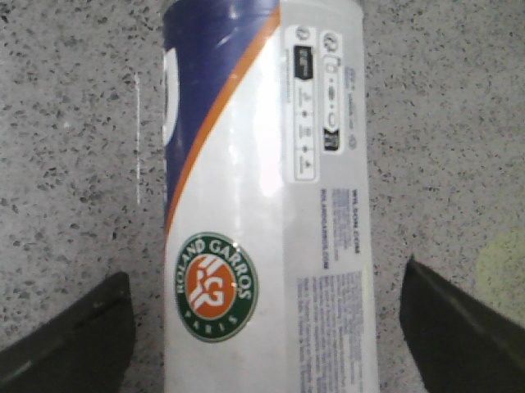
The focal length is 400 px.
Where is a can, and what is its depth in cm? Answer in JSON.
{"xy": [271, 313], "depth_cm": 10.4}
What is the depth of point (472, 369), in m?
0.081
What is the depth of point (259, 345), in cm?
10.4
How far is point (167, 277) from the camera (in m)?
0.118
